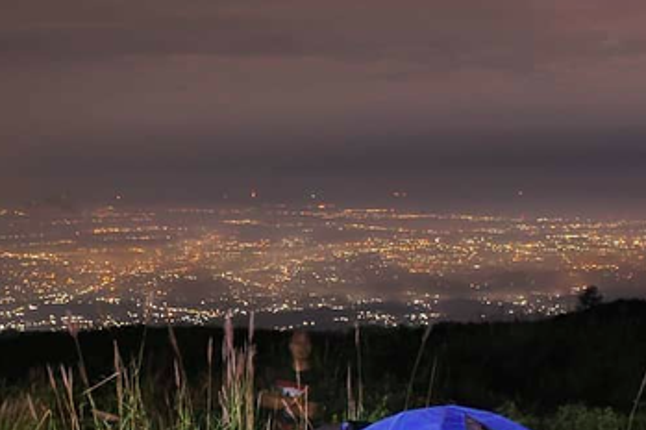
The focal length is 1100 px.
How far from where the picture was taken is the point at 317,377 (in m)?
16.6

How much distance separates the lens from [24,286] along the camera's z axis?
683 inches

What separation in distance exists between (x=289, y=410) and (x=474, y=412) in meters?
3.70

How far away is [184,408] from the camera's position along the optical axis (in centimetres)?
1173

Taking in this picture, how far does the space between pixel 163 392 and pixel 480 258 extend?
11.3 metres

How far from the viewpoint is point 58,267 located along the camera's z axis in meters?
17.9

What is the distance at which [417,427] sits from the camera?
7.09m

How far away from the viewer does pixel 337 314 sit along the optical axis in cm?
1494

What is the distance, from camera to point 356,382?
54.2 ft

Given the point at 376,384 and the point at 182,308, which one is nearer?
the point at 182,308

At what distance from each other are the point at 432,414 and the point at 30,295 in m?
9.73

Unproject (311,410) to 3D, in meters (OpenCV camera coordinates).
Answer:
(-0.11, 1.89, 10.59)

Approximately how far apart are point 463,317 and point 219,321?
846 cm

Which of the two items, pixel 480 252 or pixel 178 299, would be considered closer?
pixel 178 299

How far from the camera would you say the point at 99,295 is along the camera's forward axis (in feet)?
40.9

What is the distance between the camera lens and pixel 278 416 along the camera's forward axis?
12042mm

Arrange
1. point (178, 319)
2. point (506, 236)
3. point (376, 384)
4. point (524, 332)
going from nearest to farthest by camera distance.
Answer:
point (178, 319)
point (376, 384)
point (524, 332)
point (506, 236)

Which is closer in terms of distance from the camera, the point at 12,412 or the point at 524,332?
the point at 12,412

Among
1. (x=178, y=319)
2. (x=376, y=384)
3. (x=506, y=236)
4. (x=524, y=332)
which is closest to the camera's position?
(x=178, y=319)

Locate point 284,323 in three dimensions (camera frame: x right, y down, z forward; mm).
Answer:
(-468, 1299, 13087)

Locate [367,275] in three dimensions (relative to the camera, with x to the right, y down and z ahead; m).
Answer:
(0.78, 1.09, 19.76)

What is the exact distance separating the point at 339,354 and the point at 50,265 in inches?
213

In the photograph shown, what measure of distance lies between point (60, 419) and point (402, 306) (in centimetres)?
669
